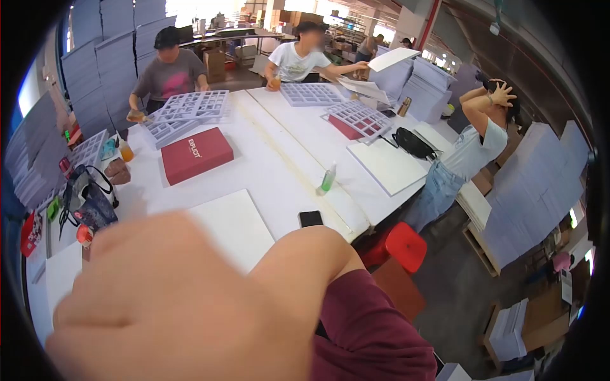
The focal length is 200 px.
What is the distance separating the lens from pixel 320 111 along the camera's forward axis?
119.4cm

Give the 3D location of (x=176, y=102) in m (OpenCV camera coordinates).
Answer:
(-0.846, -0.631, 1.002)

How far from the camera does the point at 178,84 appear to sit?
108.9 cm

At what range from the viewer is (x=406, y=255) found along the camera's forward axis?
96.1 centimetres

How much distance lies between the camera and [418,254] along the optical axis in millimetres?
968

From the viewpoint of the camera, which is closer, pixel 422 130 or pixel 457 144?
pixel 457 144

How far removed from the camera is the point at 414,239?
99.8 centimetres

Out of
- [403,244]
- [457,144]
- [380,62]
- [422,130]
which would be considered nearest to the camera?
[457,144]

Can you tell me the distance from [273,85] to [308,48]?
0.476 metres

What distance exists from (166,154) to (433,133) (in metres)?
1.962

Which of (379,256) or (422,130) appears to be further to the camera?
(422,130)

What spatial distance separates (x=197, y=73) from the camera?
3.833 ft

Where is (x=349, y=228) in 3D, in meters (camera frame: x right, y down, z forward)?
(0.165, 0.115, 0.673)

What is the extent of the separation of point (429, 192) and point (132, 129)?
183.5 centimetres

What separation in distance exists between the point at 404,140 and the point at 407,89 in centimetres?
92.6

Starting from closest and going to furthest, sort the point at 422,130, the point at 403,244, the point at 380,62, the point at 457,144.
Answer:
the point at 457,144 < the point at 403,244 < the point at 380,62 < the point at 422,130

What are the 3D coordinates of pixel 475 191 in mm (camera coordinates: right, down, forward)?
(1686, -47, 1354)

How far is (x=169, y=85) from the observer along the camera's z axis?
102.3 centimetres

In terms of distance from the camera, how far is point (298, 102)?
1220mm

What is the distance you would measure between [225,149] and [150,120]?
63.8 centimetres

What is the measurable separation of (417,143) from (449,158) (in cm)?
36.7

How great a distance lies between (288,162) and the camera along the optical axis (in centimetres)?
85.9

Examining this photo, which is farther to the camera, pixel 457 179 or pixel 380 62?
pixel 380 62
